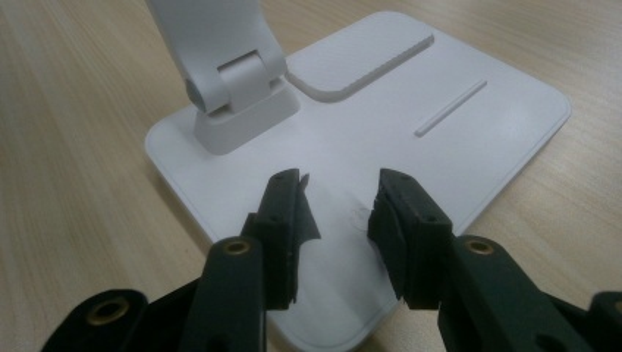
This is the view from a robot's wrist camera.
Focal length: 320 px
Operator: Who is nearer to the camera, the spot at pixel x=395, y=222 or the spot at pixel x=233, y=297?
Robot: The spot at pixel x=233, y=297
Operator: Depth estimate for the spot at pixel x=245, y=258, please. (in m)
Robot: Approximately 0.066m
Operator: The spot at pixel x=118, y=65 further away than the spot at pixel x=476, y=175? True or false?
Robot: True
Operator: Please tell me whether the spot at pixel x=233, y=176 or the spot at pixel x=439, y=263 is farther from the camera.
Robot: The spot at pixel x=233, y=176
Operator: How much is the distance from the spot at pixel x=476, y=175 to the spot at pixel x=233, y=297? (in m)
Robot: Approximately 0.106m
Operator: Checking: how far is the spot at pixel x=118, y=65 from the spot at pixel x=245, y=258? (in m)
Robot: Approximately 0.199m
